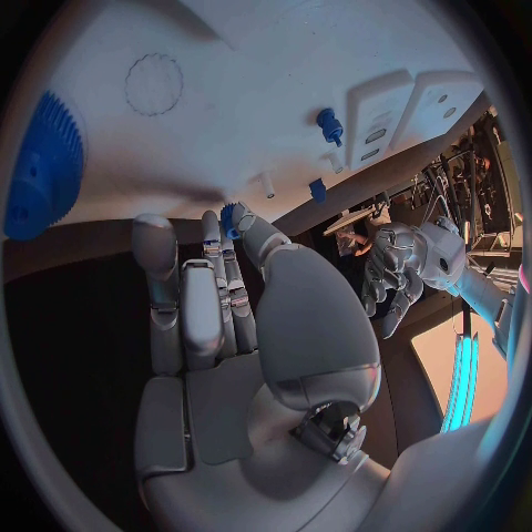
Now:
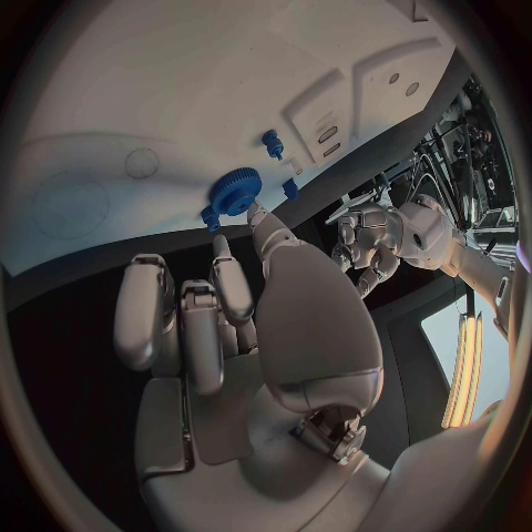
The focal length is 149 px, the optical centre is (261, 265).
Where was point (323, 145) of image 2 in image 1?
[366, 147]
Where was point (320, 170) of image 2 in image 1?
[349, 174]
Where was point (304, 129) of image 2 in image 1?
[362, 121]
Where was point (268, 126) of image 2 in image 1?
[329, 103]
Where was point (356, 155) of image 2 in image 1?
[380, 167]
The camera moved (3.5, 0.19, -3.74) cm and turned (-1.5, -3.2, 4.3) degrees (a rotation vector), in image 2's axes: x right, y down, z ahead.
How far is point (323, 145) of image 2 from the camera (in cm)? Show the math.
In image 1: (366, 147)
Lens distortion: too large to triangulate
Depth by eye: about 14.1 cm
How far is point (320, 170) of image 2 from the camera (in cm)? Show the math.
In image 1: (349, 174)
Lens distortion: too large to triangulate
Depth by eye: about 22.2 cm
